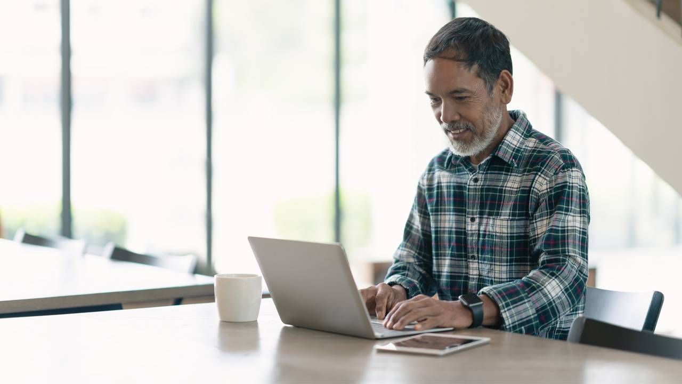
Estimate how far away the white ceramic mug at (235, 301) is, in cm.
298.3
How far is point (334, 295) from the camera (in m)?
2.872
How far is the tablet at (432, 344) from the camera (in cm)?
275.4
